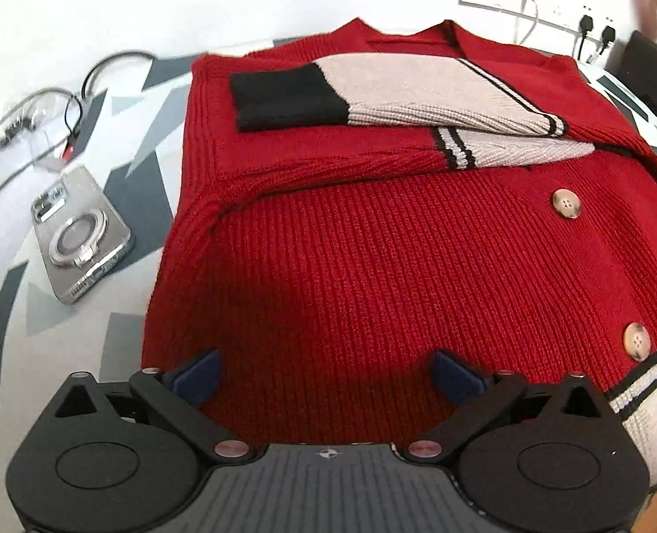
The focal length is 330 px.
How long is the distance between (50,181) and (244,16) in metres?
0.333

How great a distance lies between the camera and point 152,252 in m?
0.201

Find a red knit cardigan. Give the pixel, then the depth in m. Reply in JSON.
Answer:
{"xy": [370, 256], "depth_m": 0.174}

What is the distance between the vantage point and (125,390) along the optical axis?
8.0cm

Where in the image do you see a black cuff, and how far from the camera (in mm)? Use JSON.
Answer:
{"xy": [281, 99], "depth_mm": 227}

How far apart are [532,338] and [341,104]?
0.655 ft

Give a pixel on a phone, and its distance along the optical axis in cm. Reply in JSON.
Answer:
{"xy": [82, 236], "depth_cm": 19.9}

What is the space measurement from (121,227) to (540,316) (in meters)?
0.278

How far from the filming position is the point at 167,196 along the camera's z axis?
0.226 meters

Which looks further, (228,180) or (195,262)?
(228,180)

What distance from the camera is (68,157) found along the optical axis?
0.956 ft

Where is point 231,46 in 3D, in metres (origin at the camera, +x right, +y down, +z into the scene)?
(-0.140, -0.321, 0.386)

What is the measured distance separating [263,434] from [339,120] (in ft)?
0.670

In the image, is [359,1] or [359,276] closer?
[359,276]

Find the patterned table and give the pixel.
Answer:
[11,309]

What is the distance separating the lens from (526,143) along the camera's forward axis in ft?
0.707

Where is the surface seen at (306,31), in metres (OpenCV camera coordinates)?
(-0.032, -0.345, 0.392)

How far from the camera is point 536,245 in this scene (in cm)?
17.6

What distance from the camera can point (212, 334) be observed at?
0.488 feet

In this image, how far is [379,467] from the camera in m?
0.054

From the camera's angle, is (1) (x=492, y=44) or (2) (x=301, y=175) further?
(1) (x=492, y=44)
